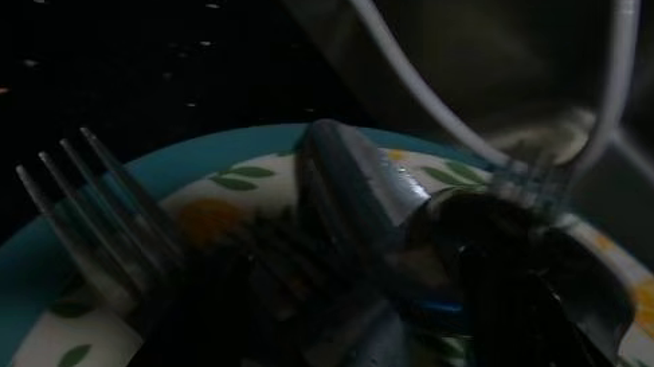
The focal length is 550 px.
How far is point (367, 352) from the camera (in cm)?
10.7
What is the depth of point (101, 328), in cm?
10.0
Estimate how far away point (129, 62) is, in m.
0.19
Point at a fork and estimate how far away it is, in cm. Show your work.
Position in the image: (122, 245)
Endpoints: (71, 254), (153, 200)
Apparent span = sqrt((153 - 71)**2 + (254 - 200)**2) = 98 px
Physical span ~ 2.1 cm
Distance from the camera = focal length * physical span / apparent span = 550 * 2.1 / 98 = 11.8 cm
